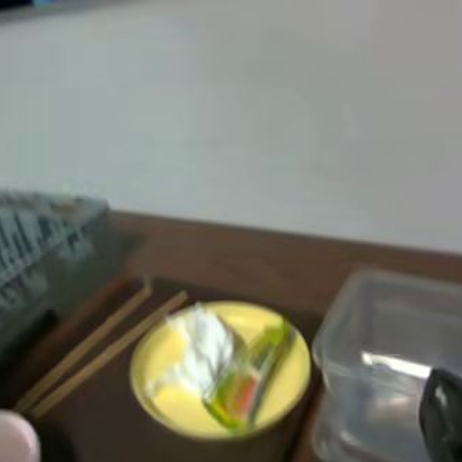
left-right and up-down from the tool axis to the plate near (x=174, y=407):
2 cm left / 26 cm down
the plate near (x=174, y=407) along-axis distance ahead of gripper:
27 cm
